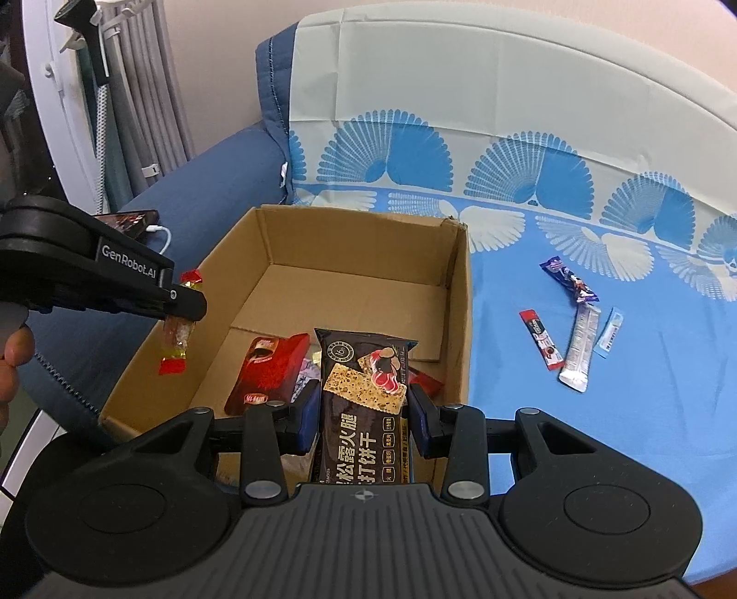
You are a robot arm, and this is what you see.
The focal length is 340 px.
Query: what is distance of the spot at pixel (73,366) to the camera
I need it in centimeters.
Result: 26.2 centimeters
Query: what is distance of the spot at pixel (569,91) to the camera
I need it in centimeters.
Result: 46.6 centimeters
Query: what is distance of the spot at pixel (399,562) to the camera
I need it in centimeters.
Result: 4.0 centimeters
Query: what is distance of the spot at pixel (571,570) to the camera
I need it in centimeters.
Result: 3.2 centimeters
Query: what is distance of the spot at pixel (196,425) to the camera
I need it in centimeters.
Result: 7.9 centimeters
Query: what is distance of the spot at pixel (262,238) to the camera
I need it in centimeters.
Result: 47.2 centimeters
